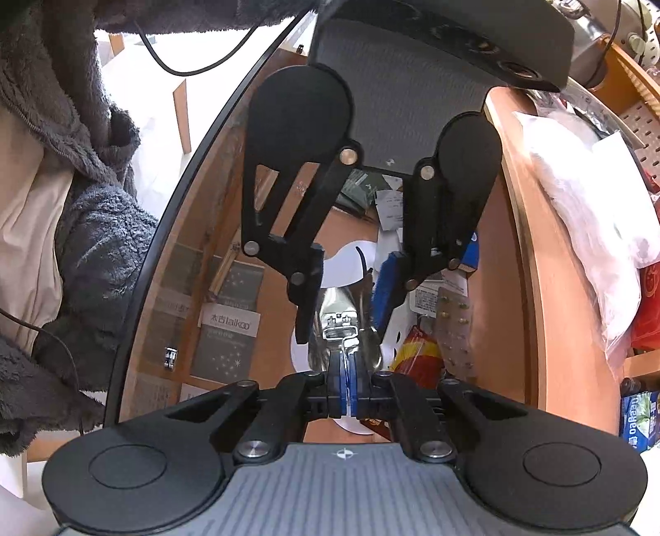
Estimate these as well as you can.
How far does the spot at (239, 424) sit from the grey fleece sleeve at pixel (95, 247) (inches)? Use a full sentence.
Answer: The distance separating the grey fleece sleeve at pixel (95, 247) and the spot at (239, 424) is roughly 13.0 inches.
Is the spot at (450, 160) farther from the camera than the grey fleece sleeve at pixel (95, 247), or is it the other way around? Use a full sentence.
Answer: Of the spot at (450, 160) and the grey fleece sleeve at pixel (95, 247), the one sitting further away is the grey fleece sleeve at pixel (95, 247).
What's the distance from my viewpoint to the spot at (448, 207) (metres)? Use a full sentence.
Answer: In camera coordinates, the spot at (448, 207) has a depth of 0.156 metres.
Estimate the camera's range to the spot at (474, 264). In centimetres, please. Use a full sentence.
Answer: The camera is separated from the spot at (474, 264) by 34.5 centimetres.
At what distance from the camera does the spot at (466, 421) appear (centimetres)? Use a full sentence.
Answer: The spot at (466, 421) appears at a camera distance of 6.5 centimetres.
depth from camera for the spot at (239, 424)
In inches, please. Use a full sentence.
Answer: The distance between the lens and the spot at (239, 424) is 2.8 inches.
